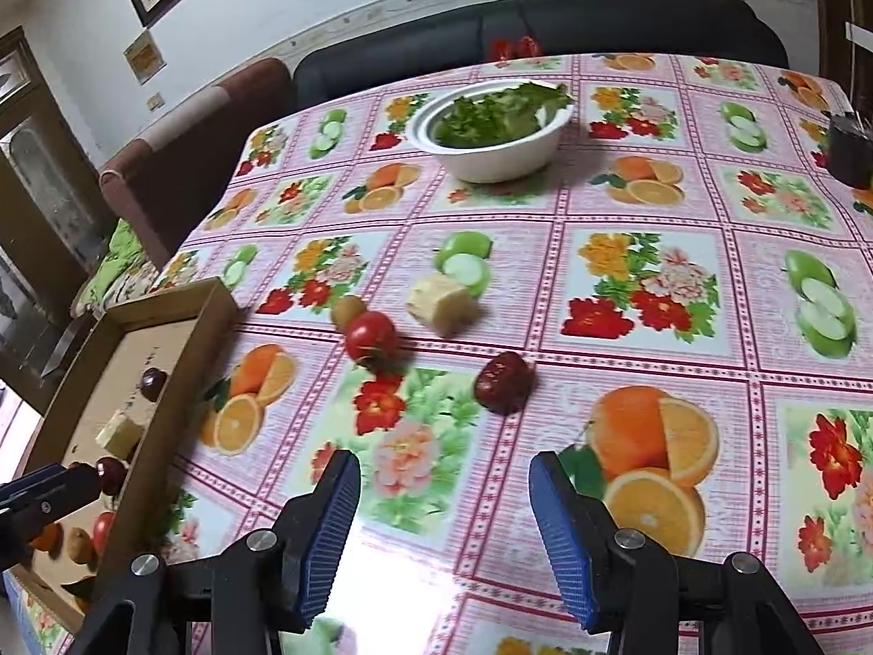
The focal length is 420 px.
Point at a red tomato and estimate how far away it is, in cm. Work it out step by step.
Location: (372, 334)
Edges: (345, 343), (396, 329)
Size in pixels = sqrt((396 - 345)^2 + (343 - 329)^2) = 53 px
Actual size: about 3.0 cm
Distance from the camera = focal length * actual size / size in pixels = 420 * 3.0 / 53 = 23.8 cm
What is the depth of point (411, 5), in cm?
120.8
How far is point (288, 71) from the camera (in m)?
1.510
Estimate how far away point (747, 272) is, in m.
0.205
